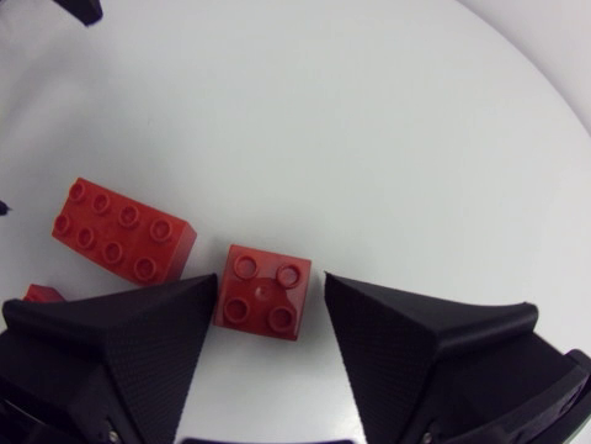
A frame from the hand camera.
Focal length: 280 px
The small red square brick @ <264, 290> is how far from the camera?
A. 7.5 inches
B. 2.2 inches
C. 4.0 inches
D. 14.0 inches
C
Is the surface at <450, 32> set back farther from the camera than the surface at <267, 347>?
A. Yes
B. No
A
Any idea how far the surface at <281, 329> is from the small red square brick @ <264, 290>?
0.6 inches
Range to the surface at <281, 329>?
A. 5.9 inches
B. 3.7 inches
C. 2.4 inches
B
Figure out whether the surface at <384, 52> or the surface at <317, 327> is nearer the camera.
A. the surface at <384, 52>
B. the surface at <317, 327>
B
